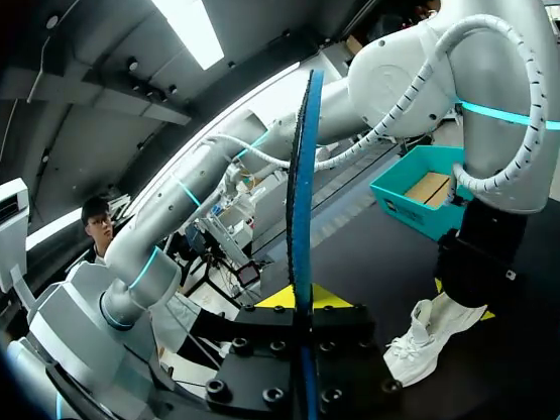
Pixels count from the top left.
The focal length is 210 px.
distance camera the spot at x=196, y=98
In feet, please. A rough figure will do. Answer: 14
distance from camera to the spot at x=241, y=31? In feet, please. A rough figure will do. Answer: 9
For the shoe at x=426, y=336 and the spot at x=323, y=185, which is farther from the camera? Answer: spot at x=323, y=185
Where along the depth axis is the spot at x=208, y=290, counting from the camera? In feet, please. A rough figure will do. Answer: 12
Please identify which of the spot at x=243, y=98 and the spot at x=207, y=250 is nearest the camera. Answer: spot at x=207, y=250
